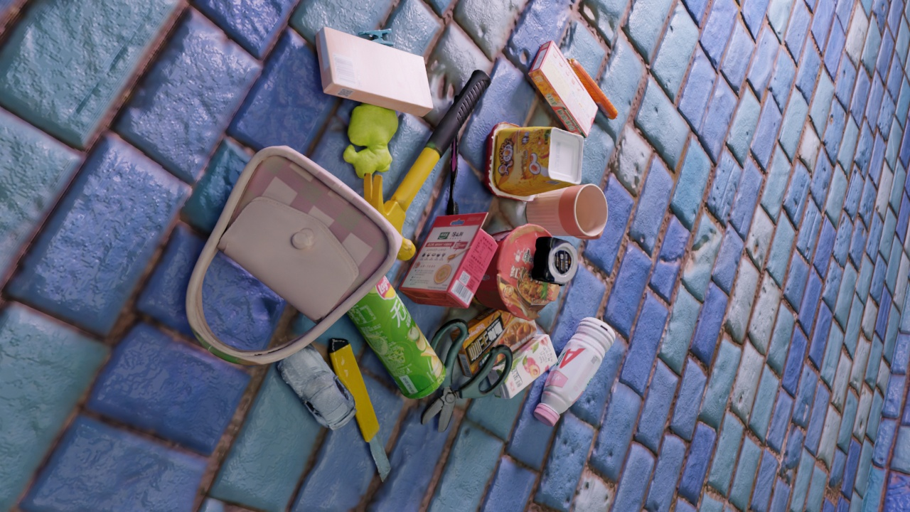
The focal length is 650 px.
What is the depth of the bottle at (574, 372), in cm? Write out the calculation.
Edge pixels: (603, 321), (542, 423)
Physical span ≈ 20.1 cm
Apparent span = √((603 - 542)² + (423 - 321)²) = 119 px
Depth = focal length × physical span / apparent span = 650 × 20.1 / 119 = 109.8 cm
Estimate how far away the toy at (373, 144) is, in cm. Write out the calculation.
Edge pixels: (375, 105), (362, 178)
Physical span ≈ 9.7 cm
Apparent span = √((375 - 362)² + (178 - 105)²) = 74 px
Depth = focal length × physical span / apparent span = 650 × 9.7 / 74 = 85.2 cm
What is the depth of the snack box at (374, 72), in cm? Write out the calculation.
Edge pixels: (317, 58), (429, 85)
Physical span ≈ 14.9 cm
Apparent span = √((429 - 317)² + (85 - 58)²) = 115 px
Depth = focal length × physical span / apparent span = 650 × 14.9 / 115 = 84.2 cm
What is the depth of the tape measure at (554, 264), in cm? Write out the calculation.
Edge pixels: (554, 237), (554, 283)
Physical span ≈ 6.7 cm
Apparent span = 283 - 237 = 46 px
Depth = focal length × physical span / apparent span = 650 × 6.7 / 46 = 94.7 cm
